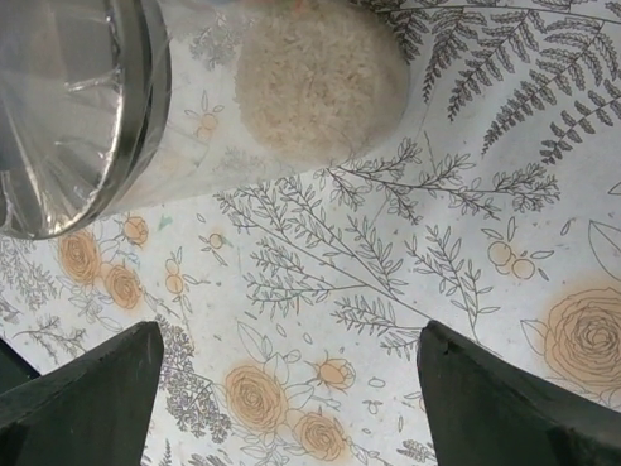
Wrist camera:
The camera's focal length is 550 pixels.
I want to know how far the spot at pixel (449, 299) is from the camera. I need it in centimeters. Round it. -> 23 cm
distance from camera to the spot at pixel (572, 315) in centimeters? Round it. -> 21 cm
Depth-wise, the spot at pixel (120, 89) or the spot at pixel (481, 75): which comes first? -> The spot at pixel (120, 89)
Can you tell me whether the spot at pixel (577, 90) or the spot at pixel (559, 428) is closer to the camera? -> The spot at pixel (559, 428)
